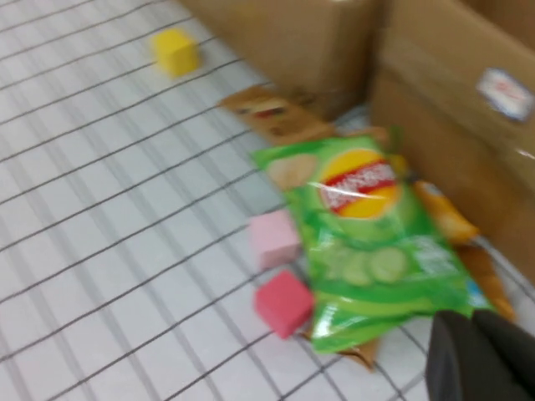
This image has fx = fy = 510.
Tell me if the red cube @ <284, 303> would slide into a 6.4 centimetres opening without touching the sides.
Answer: Yes.
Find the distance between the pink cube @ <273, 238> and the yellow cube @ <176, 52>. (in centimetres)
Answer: Estimated: 24.2 centimetres.
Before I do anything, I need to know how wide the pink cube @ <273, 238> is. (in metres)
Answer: About 0.040 metres across.
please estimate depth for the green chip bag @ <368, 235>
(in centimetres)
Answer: Somewhere near 38.3 centimetres.
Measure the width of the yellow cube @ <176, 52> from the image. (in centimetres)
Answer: roughly 5.0 centimetres
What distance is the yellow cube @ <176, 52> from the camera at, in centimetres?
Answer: Close to 53.9 centimetres.
